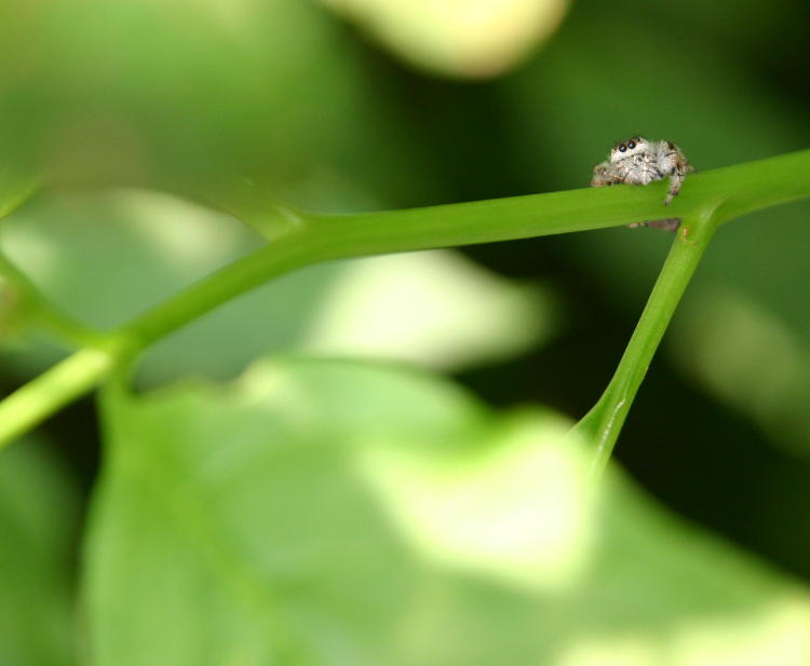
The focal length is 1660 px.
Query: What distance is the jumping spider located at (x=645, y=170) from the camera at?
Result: Its depth is about 11.8cm.
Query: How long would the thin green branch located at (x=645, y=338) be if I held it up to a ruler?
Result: Looks like 1.8cm.
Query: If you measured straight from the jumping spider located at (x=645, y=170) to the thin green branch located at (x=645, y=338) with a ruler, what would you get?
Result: I'd say 2.1cm.
